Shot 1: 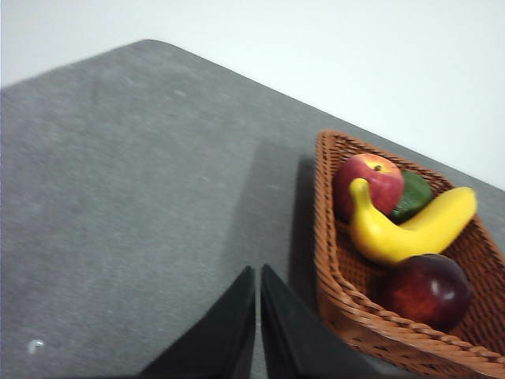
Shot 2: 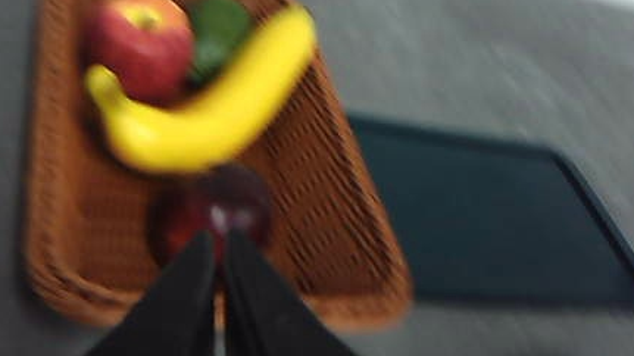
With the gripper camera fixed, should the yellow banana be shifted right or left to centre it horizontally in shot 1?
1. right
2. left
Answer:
2
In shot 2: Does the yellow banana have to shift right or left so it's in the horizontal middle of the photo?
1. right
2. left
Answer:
1
